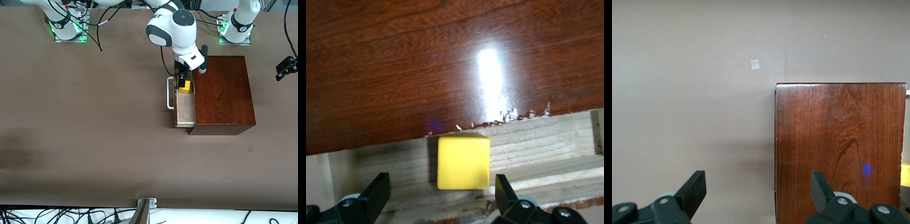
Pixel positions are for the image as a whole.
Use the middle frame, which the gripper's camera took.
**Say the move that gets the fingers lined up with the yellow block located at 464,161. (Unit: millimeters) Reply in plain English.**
18 millimetres right and 12 millimetres up.

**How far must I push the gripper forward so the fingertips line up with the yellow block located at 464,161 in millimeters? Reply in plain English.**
About 9 millimetres along the axis.

